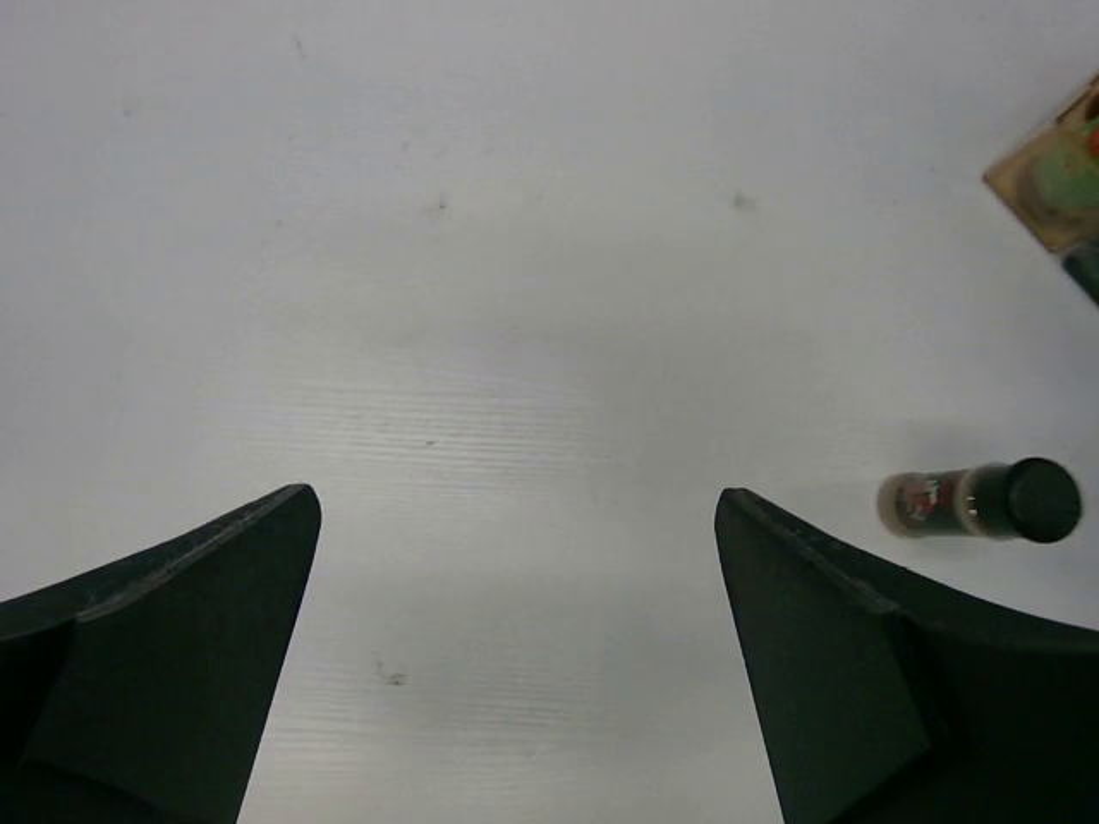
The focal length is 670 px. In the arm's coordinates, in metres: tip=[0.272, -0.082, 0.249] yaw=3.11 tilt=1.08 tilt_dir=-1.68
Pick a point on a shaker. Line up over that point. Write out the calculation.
Shaker: at (979, 498)
Where the gripper would land: (472, 529)
Offset right in the image ≈ 0.248 m
Offset up in the image ≈ 0.015 m
Image right, in the arm's axes = (cos(yaw), sin(yaw)) = (cos(3.11), sin(3.11)) = (-1.000, 0.032)
Image up, in the arm's axes = (-sin(yaw), cos(yaw)) = (-0.032, -1.000)
Move = offset right × image right + offset up × image up = 0.248 × (-1.000, 0.032) + 0.015 × (-0.032, -1.000) = (-0.248, -0.007) m
Goal = tip + move = (0.272, -0.082) + (-0.248, -0.007) = (0.024, -0.089) m
Distance to move = √((-0.248)² + (-0.007)²) = 0.248 m
Already lined up (within 0.02 m)? 0.248 ≥ 0.02, so no
